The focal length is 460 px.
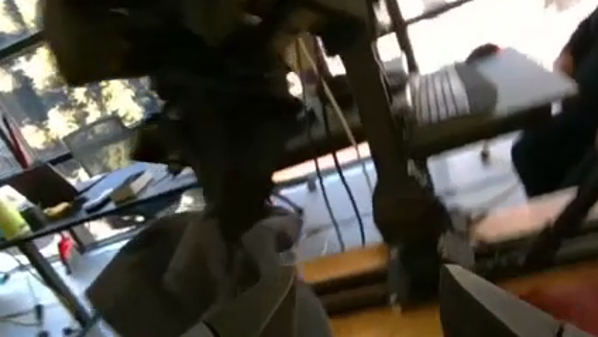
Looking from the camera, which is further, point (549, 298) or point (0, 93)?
point (0, 93)

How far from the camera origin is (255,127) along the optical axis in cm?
24.1

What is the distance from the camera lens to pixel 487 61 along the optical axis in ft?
4.365

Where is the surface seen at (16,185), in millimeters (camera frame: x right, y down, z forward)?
(-1569, 100, 2642)

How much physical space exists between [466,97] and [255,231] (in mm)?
962

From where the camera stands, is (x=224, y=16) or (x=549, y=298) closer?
(x=224, y=16)

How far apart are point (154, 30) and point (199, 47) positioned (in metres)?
0.025

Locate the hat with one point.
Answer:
(208, 293)

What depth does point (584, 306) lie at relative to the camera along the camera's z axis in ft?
1.425

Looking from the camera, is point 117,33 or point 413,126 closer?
point 117,33

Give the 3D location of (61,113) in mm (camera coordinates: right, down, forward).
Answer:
(-1758, -400, 3554)

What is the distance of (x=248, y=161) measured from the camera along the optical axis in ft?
0.785

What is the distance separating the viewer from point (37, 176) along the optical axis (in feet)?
8.529

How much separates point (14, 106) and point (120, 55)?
394.7 cm

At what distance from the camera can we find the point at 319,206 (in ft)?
10.072

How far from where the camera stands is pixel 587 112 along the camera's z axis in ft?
4.092

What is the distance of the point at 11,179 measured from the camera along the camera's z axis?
2.661 metres

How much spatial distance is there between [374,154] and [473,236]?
0.236m
